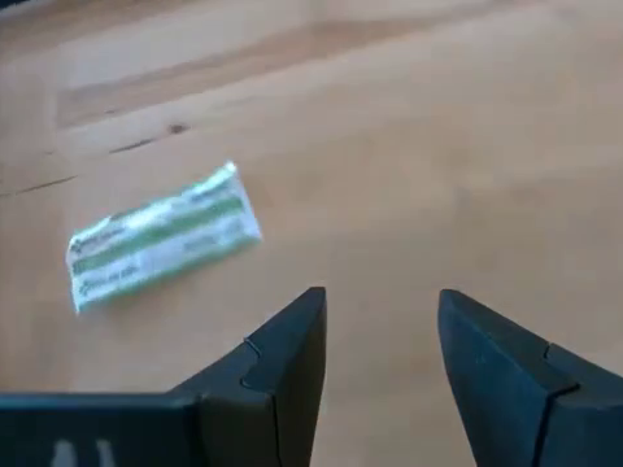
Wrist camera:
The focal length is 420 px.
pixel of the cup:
no cup in view
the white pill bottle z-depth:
not in frame
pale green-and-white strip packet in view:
yes
